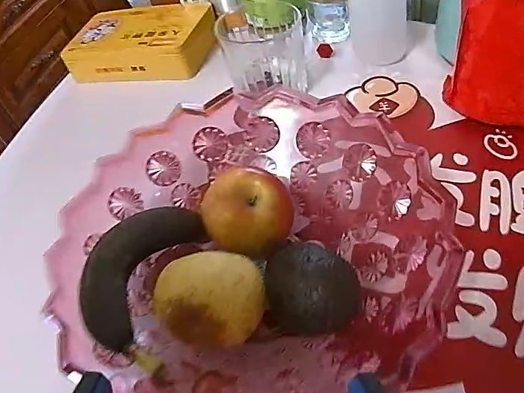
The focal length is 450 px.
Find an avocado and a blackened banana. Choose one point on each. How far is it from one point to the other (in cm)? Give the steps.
Avocado: pixel (311, 287), depth ≈ 26.8 cm
Blackened banana: pixel (162, 227), depth ≈ 33.0 cm
Gap in the image plane ≈ 10.6 cm
Depth gap = 33.0 - 26.8 = 6.2 cm
Total distance = sqrt(gap in the image plane^2 + depth gap^2) = sqrt(10.6^2 + 6.2^2) = 12.3 cm
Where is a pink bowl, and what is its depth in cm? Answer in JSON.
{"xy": [369, 197], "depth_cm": 32.0}
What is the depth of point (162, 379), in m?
0.272
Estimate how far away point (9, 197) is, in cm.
46.4
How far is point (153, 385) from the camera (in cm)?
26.7
